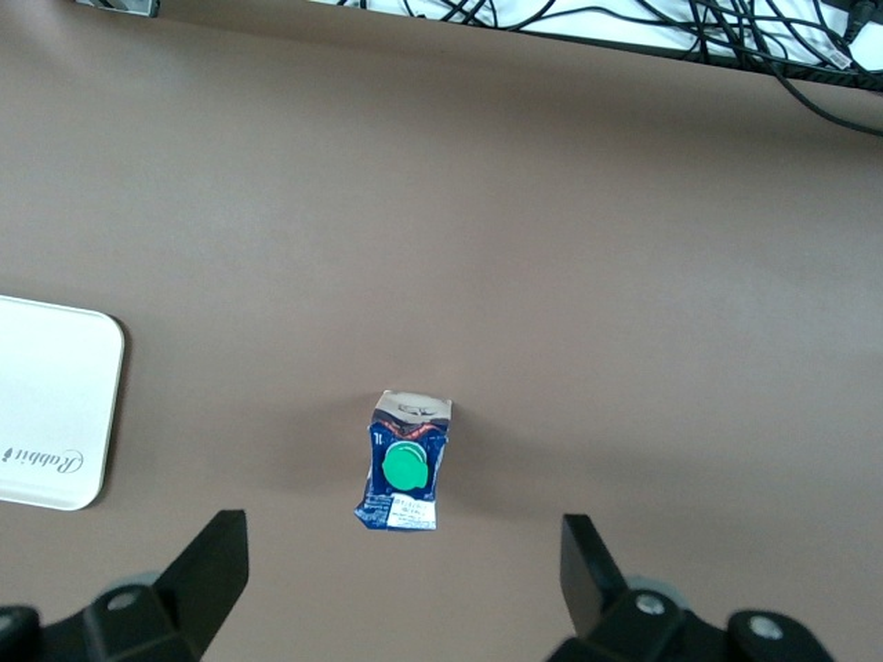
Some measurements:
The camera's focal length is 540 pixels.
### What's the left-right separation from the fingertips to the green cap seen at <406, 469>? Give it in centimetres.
1.6 cm left

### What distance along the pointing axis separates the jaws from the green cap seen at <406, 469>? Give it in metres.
0.231 m

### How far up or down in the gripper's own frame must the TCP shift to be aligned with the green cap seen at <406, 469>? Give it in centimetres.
7.0 cm down

